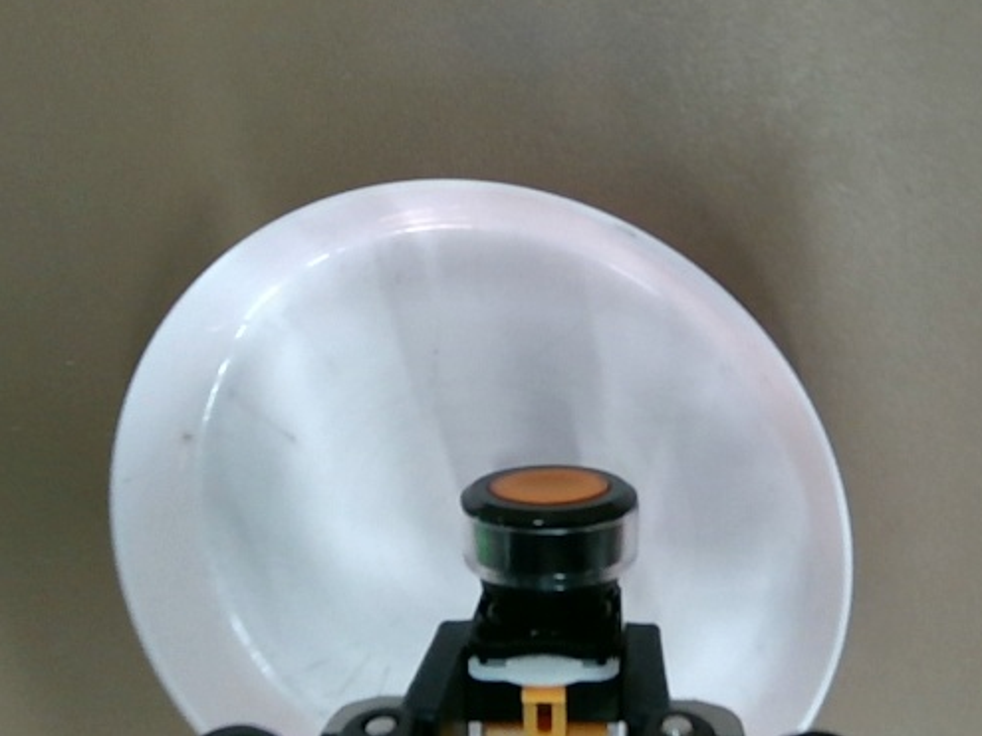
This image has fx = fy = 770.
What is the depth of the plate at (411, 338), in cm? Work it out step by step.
Real size ~ 17.6 cm
Edge pixels: (113, 466), (833, 463)
Apparent size = sqrt((833 - 113)**2 + (466 - 463)**2) = 720 px
Depth = focal length * real size / apparent size = 770 * 17.6 / 720 = 18.8 cm
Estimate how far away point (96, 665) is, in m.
0.229
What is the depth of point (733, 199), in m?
0.177
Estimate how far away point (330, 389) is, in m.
0.194
